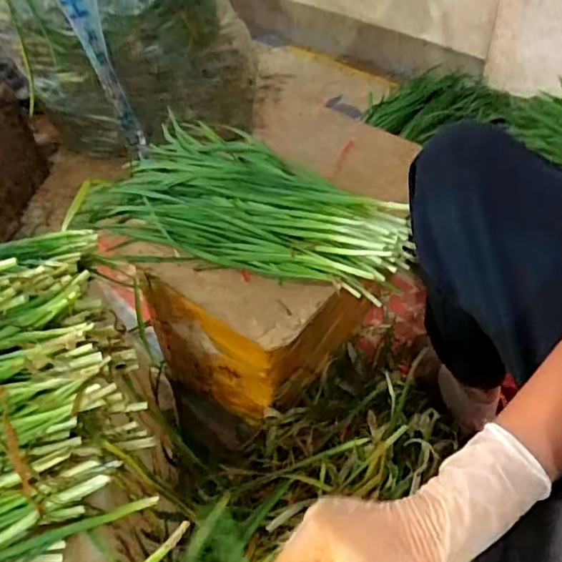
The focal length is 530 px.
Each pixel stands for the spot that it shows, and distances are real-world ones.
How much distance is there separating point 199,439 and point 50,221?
0.670m

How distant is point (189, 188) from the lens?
2.520ft

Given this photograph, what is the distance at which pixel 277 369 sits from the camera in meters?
0.747

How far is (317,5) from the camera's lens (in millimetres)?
1661

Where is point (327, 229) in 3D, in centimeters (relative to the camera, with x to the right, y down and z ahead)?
(6.1, -6.7, 68.8)

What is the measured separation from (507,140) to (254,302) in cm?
34.6

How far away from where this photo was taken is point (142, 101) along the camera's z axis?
4.065ft

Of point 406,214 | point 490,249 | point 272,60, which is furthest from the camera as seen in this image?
point 272,60

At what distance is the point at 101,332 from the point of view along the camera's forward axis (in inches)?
22.29

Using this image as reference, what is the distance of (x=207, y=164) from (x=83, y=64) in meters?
0.541

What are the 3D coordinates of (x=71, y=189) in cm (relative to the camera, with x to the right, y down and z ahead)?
(-54.1, -23.7, 136.9)

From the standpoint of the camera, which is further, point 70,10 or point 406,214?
point 70,10

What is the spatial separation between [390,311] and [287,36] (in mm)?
1278

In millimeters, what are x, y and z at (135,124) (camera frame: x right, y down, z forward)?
(-321, -345, 1173)

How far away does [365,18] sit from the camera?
1.610 m

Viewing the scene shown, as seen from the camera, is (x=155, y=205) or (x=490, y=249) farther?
(x=155, y=205)

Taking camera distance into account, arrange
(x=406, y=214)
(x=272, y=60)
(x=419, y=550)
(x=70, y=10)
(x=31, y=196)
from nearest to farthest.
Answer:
1. (x=419, y=550)
2. (x=406, y=214)
3. (x=70, y=10)
4. (x=31, y=196)
5. (x=272, y=60)

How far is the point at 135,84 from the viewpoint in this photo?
1.194 metres

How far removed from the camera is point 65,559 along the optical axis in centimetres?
44.4

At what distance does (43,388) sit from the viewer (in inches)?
16.90

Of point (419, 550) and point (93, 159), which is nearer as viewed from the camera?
point (419, 550)

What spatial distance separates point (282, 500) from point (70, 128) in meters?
1.057

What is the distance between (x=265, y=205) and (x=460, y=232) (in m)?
0.263
